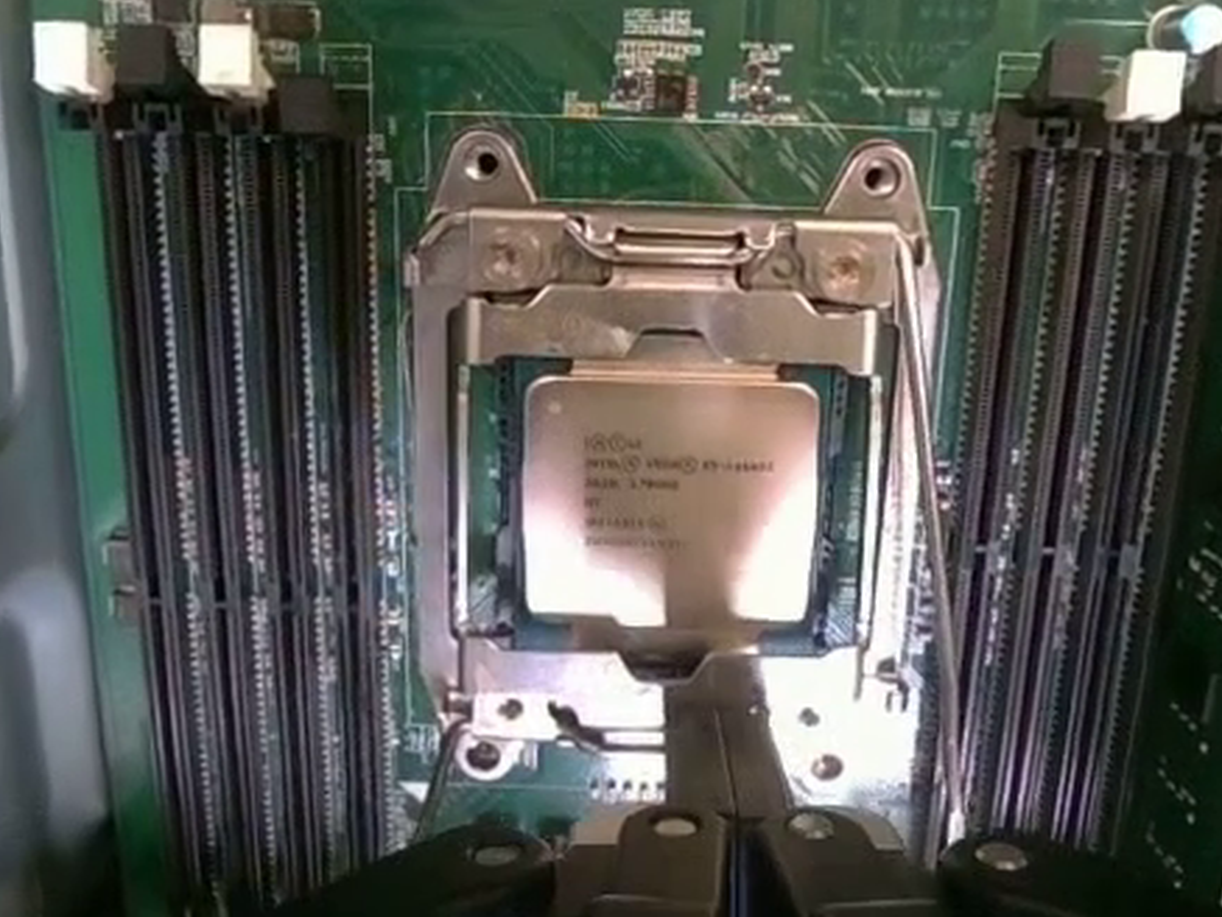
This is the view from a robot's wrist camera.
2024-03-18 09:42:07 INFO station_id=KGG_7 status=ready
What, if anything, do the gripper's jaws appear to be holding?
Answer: The jaws are closed together in front of the board and don't appear to be holding anything.
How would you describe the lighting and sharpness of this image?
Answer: Bright glare in places, slightly blurry
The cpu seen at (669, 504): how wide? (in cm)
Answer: 4.3
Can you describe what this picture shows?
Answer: A black gripper reaches toward a metal-framed processor socket on a green circuit board, with rows of dark memory slots on both sides.
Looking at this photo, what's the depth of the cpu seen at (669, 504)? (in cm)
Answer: 16.0
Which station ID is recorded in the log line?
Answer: KGG_7
